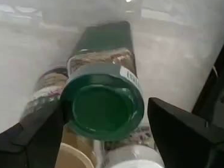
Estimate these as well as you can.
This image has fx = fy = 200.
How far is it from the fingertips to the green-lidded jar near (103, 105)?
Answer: 0.6 in
